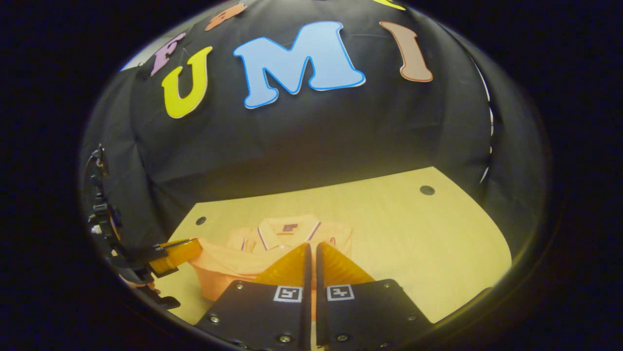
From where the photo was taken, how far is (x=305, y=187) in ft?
1.84

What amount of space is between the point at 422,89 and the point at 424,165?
34.4 centimetres

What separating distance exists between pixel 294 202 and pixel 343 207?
16.6cm

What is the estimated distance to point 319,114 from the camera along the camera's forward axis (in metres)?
0.40

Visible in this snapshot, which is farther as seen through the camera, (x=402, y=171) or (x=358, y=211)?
(x=402, y=171)

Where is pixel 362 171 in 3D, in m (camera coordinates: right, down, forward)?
(0.177, -0.031, 0.523)

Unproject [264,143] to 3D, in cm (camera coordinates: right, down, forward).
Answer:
(-14.6, -12.8, 45.1)

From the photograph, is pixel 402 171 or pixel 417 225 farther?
pixel 402 171

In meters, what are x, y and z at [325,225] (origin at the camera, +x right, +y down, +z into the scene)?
(0.036, 0.135, 0.389)

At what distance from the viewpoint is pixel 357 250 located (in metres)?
0.31

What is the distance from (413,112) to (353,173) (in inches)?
12.76

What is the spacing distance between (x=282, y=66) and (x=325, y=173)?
0.41 meters

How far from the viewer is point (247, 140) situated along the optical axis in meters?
0.45

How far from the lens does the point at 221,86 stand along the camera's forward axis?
335mm

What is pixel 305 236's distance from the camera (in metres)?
0.36

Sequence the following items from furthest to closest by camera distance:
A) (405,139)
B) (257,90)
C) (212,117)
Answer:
(405,139) > (212,117) > (257,90)

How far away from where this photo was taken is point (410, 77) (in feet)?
0.99

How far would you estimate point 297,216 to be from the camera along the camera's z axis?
0.43 metres

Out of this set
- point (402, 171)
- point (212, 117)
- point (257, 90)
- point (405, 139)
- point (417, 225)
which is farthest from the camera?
point (402, 171)

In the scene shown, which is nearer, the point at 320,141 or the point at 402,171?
the point at 320,141

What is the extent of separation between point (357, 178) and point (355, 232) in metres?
0.25

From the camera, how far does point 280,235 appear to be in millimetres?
373

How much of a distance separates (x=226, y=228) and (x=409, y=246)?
0.52m
